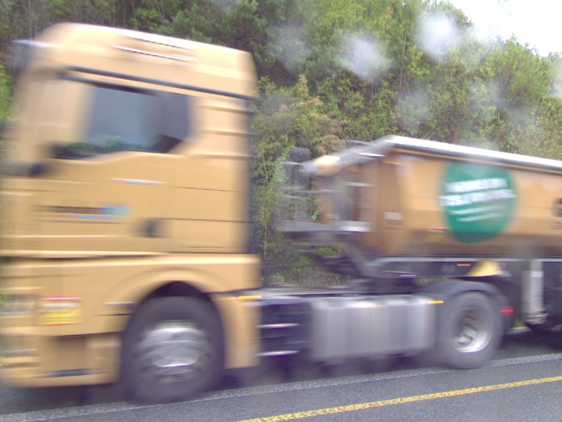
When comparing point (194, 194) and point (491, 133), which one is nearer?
point (194, 194)

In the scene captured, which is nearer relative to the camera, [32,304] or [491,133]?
[32,304]

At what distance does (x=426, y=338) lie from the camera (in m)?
6.54

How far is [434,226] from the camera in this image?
7499mm

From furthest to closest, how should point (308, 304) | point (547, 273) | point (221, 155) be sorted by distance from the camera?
point (547, 273)
point (308, 304)
point (221, 155)

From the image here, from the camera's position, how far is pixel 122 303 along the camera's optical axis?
3.28 meters

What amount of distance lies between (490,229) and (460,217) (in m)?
0.60

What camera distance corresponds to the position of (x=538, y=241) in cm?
792

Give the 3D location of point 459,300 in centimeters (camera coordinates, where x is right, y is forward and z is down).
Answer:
(245, 703, 117)

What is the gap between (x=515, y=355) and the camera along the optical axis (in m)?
7.40

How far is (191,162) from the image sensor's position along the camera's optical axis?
558 cm

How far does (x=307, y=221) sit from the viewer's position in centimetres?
598

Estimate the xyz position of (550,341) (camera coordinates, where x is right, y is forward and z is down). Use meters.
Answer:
(4.09, 7.54, 1.90)

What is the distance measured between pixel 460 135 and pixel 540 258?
2.65 meters

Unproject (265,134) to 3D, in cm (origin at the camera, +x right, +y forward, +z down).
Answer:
(-16, 619, -82)

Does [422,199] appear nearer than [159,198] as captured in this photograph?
No

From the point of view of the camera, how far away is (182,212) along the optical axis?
5.63 m

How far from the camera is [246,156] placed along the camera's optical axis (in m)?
6.27

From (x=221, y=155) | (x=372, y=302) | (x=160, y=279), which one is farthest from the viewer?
(x=372, y=302)

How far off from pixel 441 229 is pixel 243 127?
10.2ft

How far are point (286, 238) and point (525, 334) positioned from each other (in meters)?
4.29

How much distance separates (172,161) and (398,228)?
10.8 ft

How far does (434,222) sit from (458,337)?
1548mm
